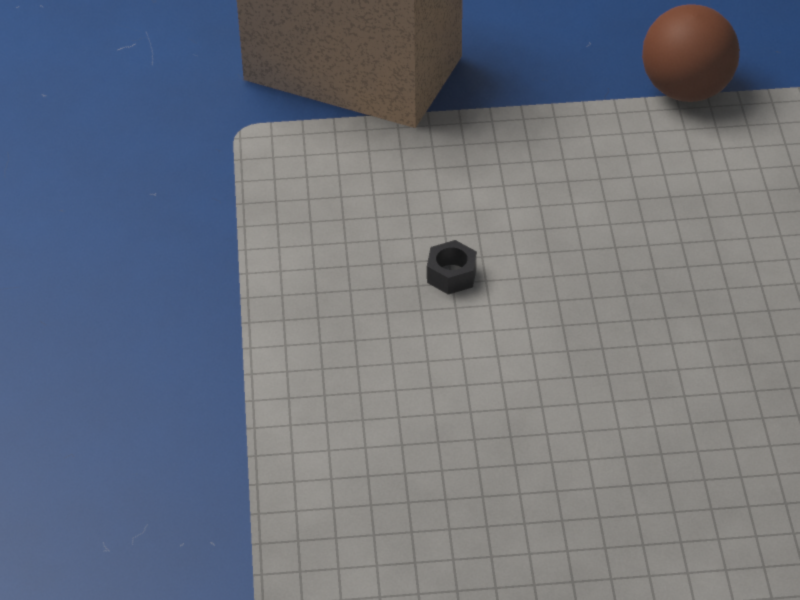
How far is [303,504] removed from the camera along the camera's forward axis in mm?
787

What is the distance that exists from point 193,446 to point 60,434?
0.172 ft

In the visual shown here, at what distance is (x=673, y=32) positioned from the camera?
2.999ft

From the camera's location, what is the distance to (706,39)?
91.1cm

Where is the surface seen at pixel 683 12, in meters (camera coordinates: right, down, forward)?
(0.124, -0.126, 0.919)

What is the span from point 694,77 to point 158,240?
0.24 metres

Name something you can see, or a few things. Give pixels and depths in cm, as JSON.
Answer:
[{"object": "nut", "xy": [451, 257], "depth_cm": 87.0}]

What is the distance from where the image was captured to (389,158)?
0.92 meters

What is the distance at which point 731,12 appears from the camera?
0.99 m

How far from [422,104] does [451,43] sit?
0.04 m

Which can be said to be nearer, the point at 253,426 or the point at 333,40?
the point at 253,426

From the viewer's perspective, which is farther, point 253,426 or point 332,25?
point 332,25

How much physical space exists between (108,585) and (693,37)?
351 mm

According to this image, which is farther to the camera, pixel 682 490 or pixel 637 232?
pixel 637 232

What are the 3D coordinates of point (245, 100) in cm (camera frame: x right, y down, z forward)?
(-7.0, -9.0, 94.7)

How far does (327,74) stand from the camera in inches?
36.62

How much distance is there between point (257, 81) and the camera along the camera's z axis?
952mm

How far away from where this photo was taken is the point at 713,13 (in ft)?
3.02
